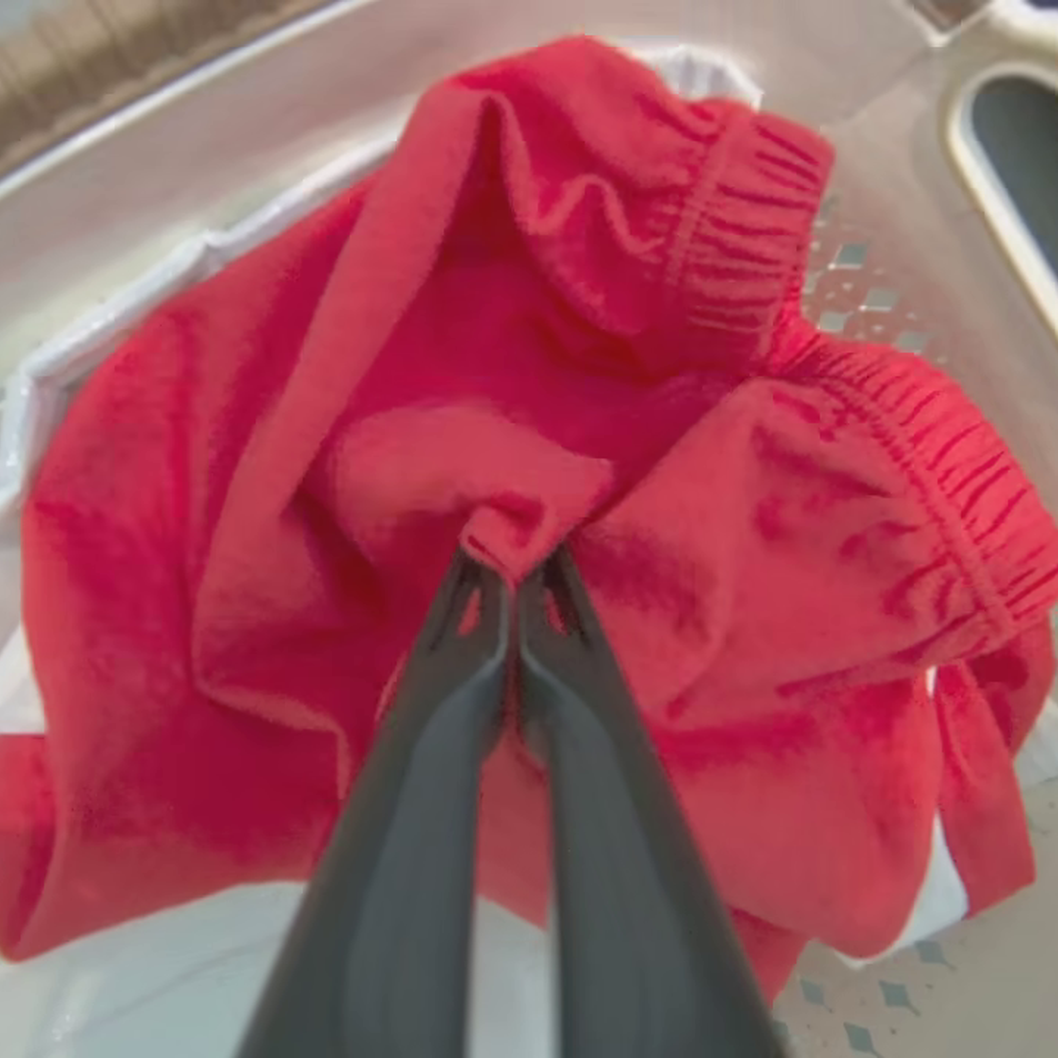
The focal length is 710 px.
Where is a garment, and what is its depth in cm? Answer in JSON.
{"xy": [507, 369], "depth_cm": 12.6}
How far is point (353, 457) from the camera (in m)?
0.12
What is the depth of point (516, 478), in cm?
10.9
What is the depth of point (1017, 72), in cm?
12.0
